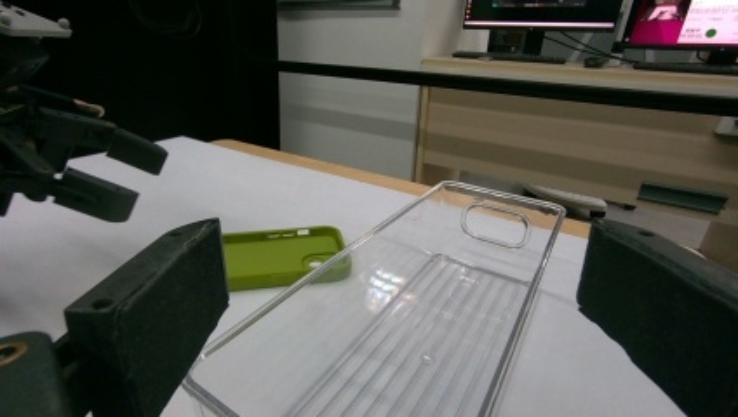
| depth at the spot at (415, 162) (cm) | 162 |
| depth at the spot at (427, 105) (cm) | 153 |
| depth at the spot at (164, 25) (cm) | 135 |
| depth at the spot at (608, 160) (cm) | 126 |
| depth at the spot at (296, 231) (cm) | 36 |
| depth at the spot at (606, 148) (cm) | 124 |
